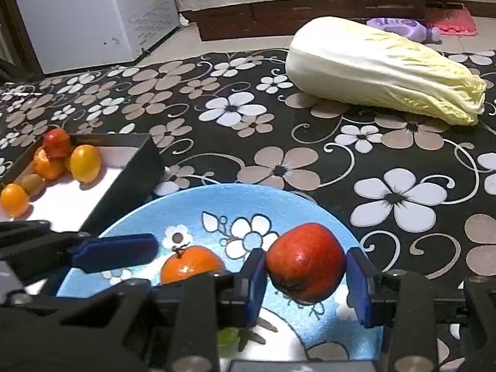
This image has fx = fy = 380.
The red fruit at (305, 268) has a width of 1.1 inches.
